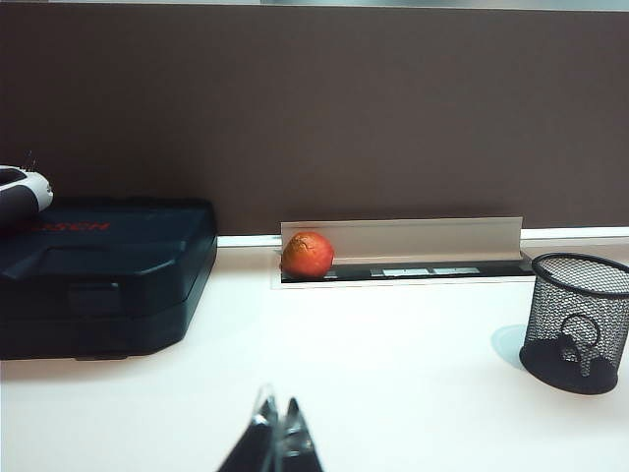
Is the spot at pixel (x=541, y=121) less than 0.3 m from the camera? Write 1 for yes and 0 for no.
0
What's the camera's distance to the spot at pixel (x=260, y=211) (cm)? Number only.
68.5
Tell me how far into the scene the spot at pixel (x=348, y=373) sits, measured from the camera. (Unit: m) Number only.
0.416
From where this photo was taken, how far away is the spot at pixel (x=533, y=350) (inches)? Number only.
16.4
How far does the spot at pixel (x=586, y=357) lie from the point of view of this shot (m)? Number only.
0.382
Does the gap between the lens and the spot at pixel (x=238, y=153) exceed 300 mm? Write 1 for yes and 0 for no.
1
